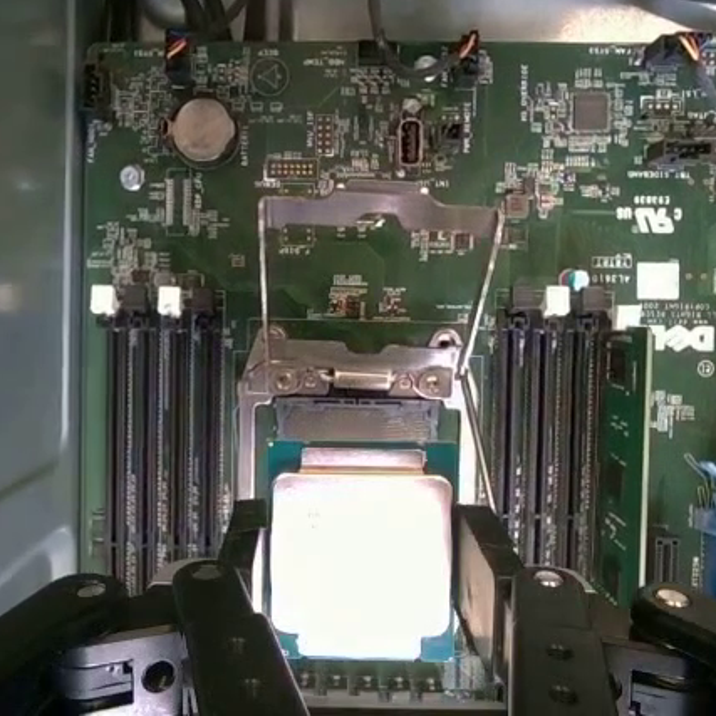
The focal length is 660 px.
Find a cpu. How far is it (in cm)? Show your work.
Pixel: (361, 524)
Opposite edges: (359, 660), (361, 475)
Size in the image = sqrt((361 - 359)^2 + (660 - 475)^2) = 185 px
Actual size ≈ 4.4 cm
Depth = focal length * actual size / size in the image = 660 * 4.4 / 185 = 15.7 cm
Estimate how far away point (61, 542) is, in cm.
21.0
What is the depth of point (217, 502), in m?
0.21
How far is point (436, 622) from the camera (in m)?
0.15
